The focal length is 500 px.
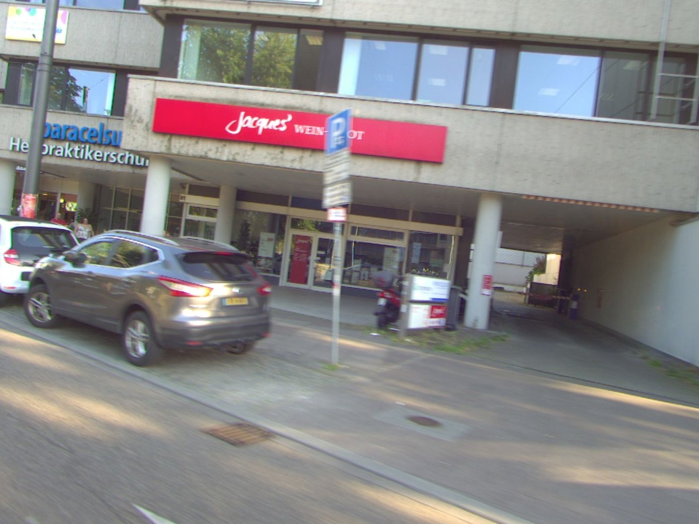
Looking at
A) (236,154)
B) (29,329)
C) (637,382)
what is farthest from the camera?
(236,154)

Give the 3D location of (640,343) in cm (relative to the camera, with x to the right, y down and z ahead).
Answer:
(832, 224, 1370)

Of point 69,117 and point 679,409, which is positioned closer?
point 679,409

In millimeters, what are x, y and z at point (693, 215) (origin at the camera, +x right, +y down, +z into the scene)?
(8547, -1115, 11913)

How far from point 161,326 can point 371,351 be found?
3.69 metres

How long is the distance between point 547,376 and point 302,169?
26.6 feet

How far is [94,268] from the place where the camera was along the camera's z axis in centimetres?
696

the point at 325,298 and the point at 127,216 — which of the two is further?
the point at 127,216

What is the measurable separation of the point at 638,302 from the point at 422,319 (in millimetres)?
8327

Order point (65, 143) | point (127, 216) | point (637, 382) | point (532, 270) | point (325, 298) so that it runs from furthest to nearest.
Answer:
point (532, 270) > point (127, 216) > point (65, 143) > point (325, 298) > point (637, 382)

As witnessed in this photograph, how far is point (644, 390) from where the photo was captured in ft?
25.5

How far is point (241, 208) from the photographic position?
19.8 meters

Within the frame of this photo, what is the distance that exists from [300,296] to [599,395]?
10643 mm

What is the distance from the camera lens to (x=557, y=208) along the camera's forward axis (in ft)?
45.0

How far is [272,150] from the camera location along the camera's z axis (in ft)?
44.0

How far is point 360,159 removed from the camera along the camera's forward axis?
13050 mm

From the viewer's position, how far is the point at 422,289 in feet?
33.0

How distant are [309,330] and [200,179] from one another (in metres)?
10.4

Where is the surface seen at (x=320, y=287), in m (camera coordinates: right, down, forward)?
(-1.10, 0.96, 19.32)

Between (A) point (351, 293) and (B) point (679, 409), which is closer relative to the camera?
(B) point (679, 409)

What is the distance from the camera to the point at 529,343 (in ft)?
38.7

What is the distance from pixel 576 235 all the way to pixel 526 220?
12.5ft

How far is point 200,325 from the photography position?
6055 mm
